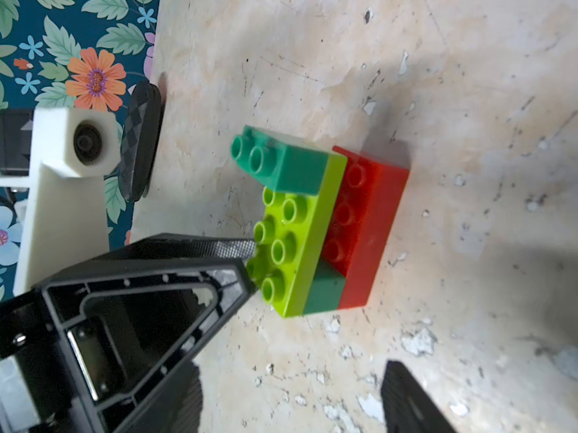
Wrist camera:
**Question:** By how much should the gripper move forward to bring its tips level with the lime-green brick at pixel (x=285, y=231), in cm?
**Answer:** roughly 5.2 centimeters

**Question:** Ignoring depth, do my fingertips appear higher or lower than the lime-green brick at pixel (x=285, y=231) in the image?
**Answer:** lower

